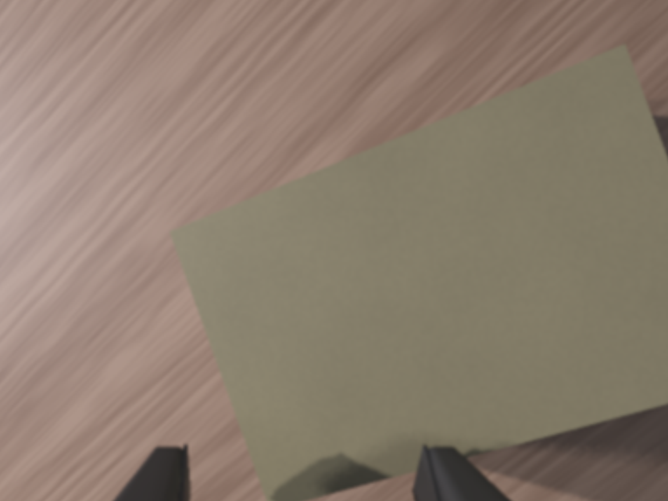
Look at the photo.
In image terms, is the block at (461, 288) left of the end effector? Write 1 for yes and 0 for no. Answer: 0
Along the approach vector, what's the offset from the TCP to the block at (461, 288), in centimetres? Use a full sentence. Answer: Counting only the direction the gripper points, the block at (461, 288) is ahead of the jaw tips by 1.7 centimetres.
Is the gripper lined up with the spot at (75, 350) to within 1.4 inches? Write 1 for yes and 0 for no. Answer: 0
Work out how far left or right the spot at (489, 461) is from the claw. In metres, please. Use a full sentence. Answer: The side-to-side move that centers the gripper on the spot at (489, 461) is 0.050 metres right.
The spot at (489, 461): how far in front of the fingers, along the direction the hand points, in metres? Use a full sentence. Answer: Along where the gripper points, the separation between its tips and the spot at (489, 461) is 0.038 metres.
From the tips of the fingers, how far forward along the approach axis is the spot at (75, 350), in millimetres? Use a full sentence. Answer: In the gripper's forward direction, the gap from the tips to the spot at (75, 350) measures 77 millimetres.
